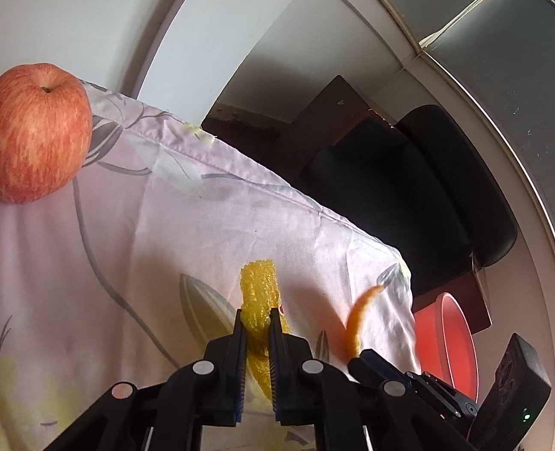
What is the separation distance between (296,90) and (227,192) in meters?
1.242

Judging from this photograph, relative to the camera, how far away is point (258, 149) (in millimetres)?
1221

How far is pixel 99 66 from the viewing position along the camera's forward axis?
0.574 meters

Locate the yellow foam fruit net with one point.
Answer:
(258, 292)

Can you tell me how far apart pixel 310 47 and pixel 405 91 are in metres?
0.684

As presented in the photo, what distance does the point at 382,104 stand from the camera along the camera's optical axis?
1445 mm

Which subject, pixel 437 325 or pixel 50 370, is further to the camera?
pixel 437 325

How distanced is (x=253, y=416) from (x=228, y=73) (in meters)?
0.874

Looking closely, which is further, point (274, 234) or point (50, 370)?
point (274, 234)

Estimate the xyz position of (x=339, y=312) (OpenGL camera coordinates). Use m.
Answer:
(0.059, -0.080, -0.234)

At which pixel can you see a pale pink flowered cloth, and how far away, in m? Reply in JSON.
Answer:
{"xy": [89, 260], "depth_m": 0.122}

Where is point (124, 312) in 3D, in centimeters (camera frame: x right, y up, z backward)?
(-8.3, -4.6, -12.0)

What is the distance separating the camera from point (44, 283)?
97 millimetres

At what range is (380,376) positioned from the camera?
0.564 ft

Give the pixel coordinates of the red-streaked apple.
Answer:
[33, 131]

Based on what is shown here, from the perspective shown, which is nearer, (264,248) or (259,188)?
(264,248)

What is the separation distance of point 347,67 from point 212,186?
1.353m

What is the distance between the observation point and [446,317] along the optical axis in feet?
1.359

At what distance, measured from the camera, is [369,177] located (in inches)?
36.67

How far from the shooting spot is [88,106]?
0.113m
